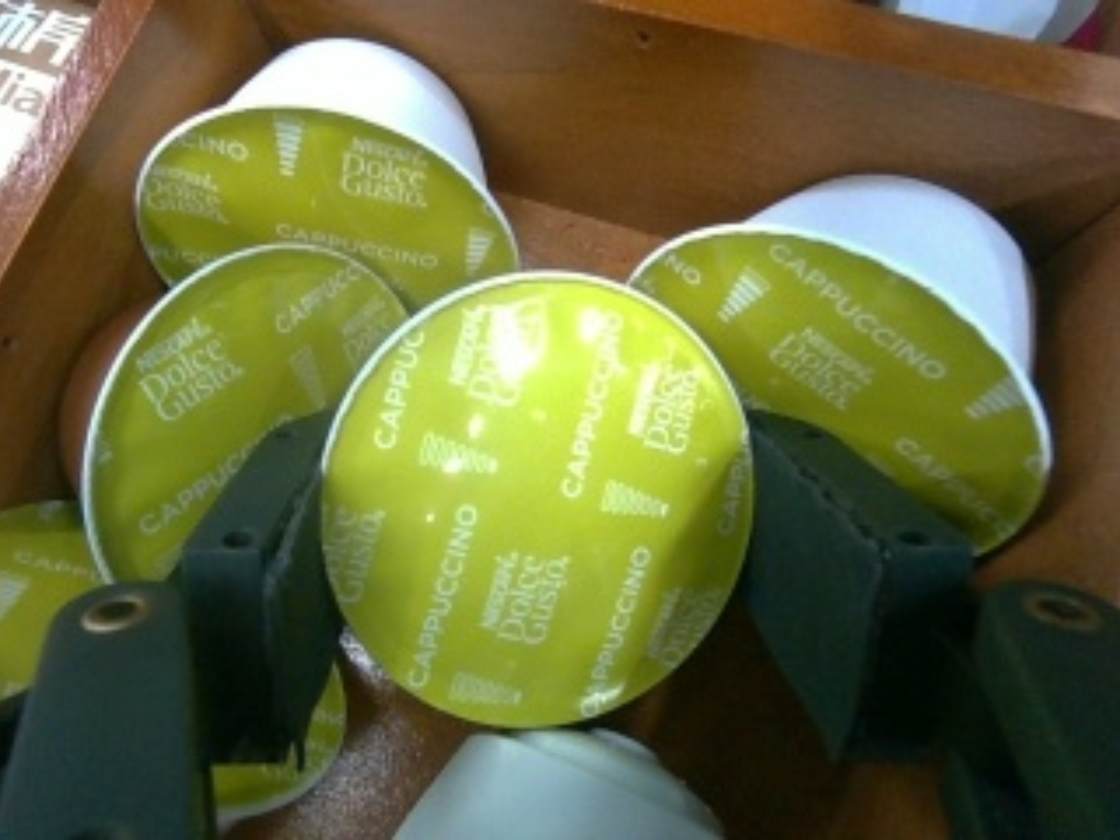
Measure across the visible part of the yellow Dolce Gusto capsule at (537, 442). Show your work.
Actual size ≈ 4.8 cm
Edges: (537, 274), (537, 726)
Size in pixels = 726 − 274 = 452 px
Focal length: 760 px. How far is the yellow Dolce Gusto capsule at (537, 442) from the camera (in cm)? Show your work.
Depth = focal length × actual size / size in pixels = 760 × 4.8 / 452 = 8.1 cm
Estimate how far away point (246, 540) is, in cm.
6.6
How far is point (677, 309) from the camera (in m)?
0.095
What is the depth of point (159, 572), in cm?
8.6
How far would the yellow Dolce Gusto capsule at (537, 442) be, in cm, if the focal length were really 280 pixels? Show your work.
Depth = focal length × actual size / size in pixels = 280 × 4.8 / 452 = 3.0 cm
